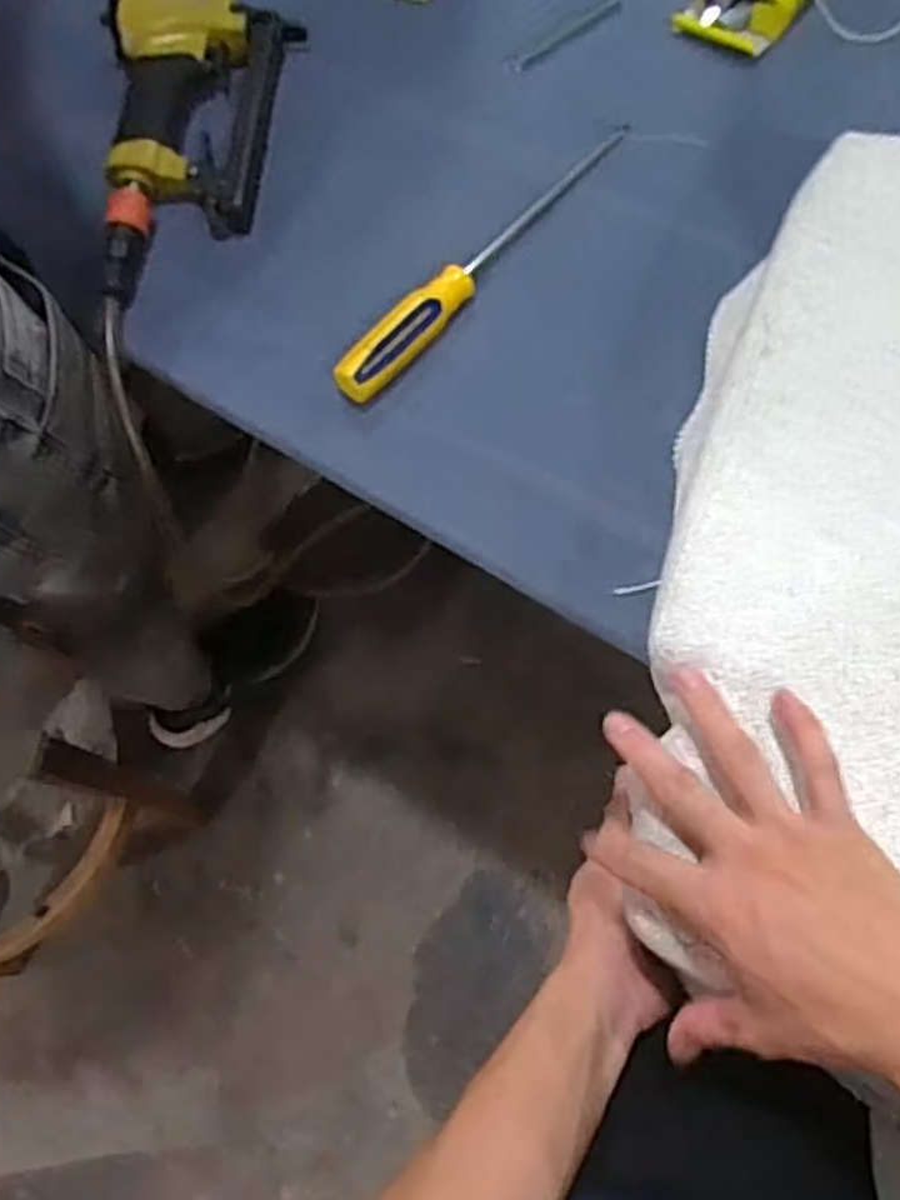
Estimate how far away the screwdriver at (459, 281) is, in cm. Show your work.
Edges: (342, 396), (623, 126)
Physical size parallel to the image plane ≈ 26.1 cm
Size in the image = √((623 − 342)² + (396 − 126)²) = 390 px
Focal length ≈ 940 px
Depth = focal length × physical size / size in the image = 940 × 26.1 / 390 = 62.9 cm
